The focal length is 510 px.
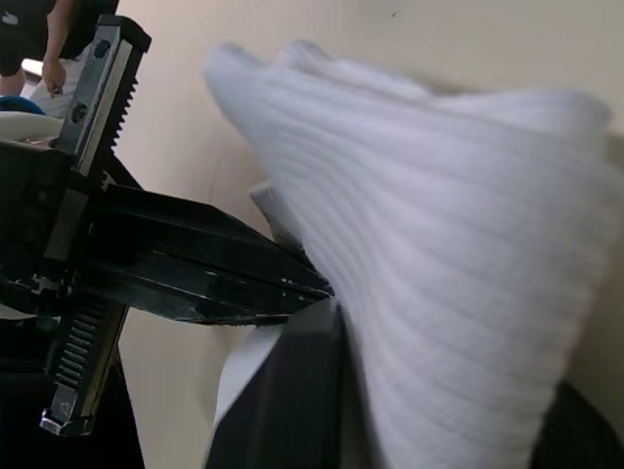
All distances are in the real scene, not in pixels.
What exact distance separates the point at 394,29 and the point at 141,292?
104mm

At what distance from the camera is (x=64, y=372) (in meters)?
0.162

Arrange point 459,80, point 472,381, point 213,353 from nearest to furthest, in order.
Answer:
point 472,381 < point 459,80 < point 213,353

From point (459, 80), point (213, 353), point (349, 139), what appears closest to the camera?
point (349, 139)

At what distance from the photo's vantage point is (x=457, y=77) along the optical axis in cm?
12.5

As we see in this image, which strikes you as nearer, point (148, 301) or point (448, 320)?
point (448, 320)

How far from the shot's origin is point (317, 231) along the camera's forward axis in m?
0.094

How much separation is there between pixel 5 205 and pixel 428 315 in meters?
0.125

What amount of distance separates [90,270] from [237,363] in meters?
0.056

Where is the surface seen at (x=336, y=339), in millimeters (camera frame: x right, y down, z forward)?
(4, 15, 75)

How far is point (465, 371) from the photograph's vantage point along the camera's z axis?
0.187ft

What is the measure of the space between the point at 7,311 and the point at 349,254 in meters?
0.129

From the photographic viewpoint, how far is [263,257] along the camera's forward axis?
0.128 m

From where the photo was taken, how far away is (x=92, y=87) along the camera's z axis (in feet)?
0.497

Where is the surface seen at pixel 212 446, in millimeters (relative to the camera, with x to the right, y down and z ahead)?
(-12, 27, 64)

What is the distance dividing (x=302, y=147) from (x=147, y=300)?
7.5 cm

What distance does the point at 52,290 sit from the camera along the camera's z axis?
0.153 m

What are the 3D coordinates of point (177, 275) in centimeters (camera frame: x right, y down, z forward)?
(-3.6, 1.1, 13.9)

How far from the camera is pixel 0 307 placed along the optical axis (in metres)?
0.161

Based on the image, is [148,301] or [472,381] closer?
[472,381]

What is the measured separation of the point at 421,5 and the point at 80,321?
13.7 cm

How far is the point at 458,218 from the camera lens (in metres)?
0.059

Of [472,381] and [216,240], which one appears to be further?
[216,240]
